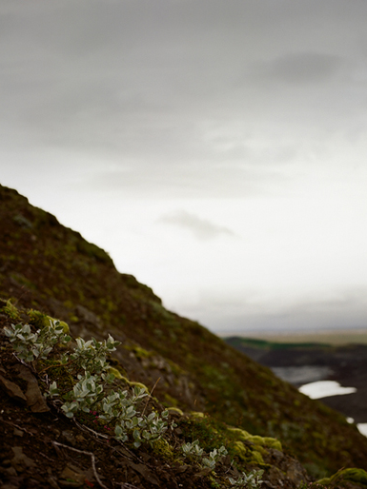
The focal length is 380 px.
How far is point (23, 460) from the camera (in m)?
3.76
